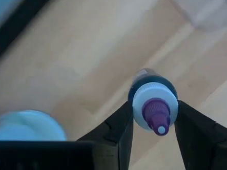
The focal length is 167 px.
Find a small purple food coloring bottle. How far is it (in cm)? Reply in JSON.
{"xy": [155, 108], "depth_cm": 8.9}
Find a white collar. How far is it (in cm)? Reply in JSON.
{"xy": [138, 99], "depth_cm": 9.5}
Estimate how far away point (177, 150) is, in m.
0.240
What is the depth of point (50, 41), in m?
0.228
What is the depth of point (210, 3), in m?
0.220
